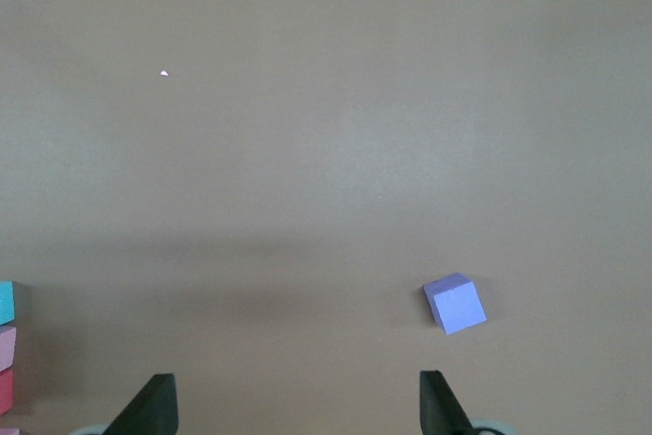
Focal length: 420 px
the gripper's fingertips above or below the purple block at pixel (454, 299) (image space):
below
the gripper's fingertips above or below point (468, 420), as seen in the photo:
above
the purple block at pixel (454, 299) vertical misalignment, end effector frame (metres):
down 0.087
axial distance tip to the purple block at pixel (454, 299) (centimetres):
39.1
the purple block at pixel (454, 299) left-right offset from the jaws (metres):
right 0.188
